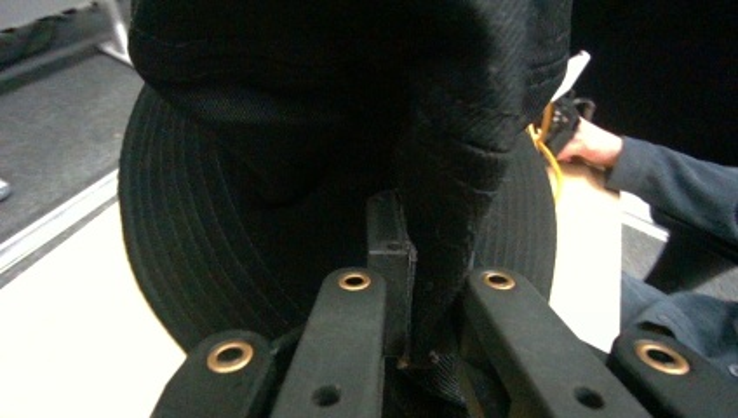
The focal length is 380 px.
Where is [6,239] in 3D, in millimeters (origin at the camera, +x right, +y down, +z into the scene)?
(-1026, 85, 1061)

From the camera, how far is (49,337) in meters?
0.355

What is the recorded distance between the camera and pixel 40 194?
1.173 m

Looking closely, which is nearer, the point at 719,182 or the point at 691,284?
the point at 719,182

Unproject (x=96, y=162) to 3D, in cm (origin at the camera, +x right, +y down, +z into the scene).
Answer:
(-93.7, -16.0, 128.8)

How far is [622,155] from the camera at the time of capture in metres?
0.566

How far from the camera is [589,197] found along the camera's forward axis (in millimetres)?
579

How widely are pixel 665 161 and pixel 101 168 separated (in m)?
1.531

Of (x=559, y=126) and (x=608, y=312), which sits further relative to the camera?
(x=559, y=126)

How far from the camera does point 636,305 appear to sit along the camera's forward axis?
500 millimetres

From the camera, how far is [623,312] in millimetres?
494

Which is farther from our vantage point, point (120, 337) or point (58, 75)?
point (58, 75)

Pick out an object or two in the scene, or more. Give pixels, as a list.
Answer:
- hat (305,131)

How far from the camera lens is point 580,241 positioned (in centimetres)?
52.0

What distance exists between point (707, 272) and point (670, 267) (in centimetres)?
4.5

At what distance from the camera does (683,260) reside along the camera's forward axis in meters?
0.598

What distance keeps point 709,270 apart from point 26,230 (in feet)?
5.212

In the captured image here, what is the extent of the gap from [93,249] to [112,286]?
0.057 m
